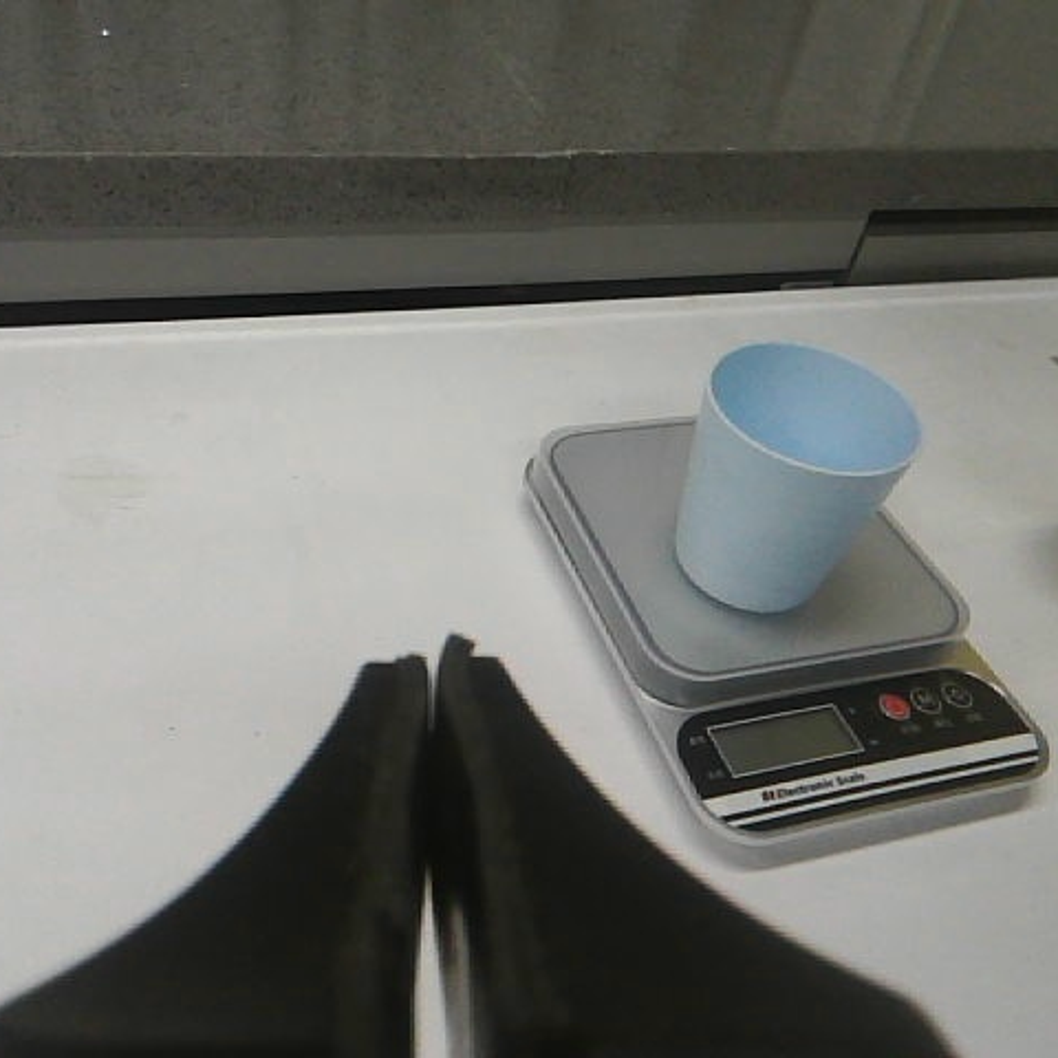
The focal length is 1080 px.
To sit at the horizontal centre of the frame, the cup should move left.
In this shot, the vertical image direction of the cup with respect to the scale at (816, 717) is up.
With the camera unmoved, the horizontal direction the scale at (816, 717) must move in to be centred is left.
